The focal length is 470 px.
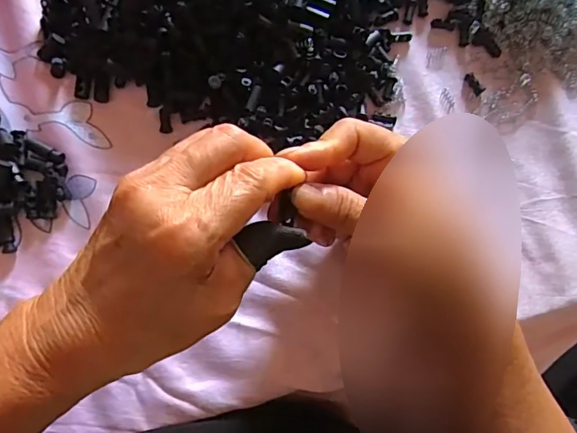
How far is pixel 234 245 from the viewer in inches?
9.09

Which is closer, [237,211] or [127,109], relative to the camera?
[237,211]

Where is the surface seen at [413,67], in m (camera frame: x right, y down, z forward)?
(0.089, -0.105, 0.331)

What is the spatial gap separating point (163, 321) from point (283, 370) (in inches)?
4.98

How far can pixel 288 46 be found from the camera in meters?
0.311

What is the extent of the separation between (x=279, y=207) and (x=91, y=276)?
3.68 inches

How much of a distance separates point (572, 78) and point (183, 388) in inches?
13.34

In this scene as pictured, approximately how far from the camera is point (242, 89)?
0.313m

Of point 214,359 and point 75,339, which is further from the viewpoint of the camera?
point 214,359

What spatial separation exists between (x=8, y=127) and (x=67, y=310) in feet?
0.581

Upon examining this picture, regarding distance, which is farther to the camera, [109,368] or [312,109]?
[312,109]

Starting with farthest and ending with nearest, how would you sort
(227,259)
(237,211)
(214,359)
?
(214,359), (227,259), (237,211)

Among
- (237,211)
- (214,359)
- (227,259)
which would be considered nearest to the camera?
(237,211)

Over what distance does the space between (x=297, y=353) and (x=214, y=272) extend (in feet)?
0.368

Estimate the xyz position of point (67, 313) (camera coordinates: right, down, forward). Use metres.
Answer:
(-0.094, 0.041, 0.208)

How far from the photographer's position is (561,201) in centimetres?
31.8

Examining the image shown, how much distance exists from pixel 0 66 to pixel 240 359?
0.255 meters

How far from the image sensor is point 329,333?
31.2cm

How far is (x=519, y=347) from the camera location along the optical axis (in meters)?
0.264

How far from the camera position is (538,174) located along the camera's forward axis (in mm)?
320

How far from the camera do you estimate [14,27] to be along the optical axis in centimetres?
32.8

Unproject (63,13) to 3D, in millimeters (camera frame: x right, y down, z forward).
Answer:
(-148, -134, 320)

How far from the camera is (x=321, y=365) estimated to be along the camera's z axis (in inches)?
12.11
